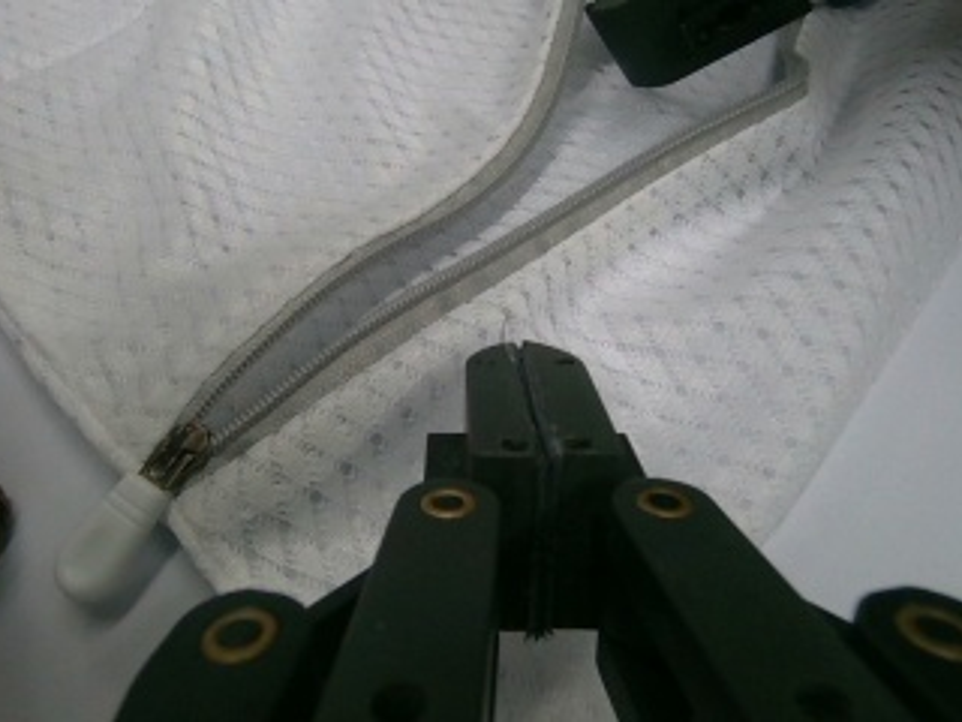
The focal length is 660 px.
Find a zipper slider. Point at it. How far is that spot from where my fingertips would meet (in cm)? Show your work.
Where the fingertips would meet: pixel (507, 404), depth ≈ 11.4 cm
Zipper slider: pixel (178, 458), depth ≈ 10.3 cm
Forward = object depth - fingertip depth = 10.3 - 11.4 = -1.1 cm
Right of the fingertips ≈ -5.3 cm
Down from the fingertips ≈ 0.8 cm
Straight-line distance = sqrt(forward^2 + right^2 + down^2) = sqrt((-1.1)^2 + (-5.3)^2 + 0.8^2) = 5.5 cm
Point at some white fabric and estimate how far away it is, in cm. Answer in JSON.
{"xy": [148, 157], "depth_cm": 14.3}
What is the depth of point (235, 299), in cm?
12.3
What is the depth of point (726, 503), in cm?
10.8
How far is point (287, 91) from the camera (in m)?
0.155
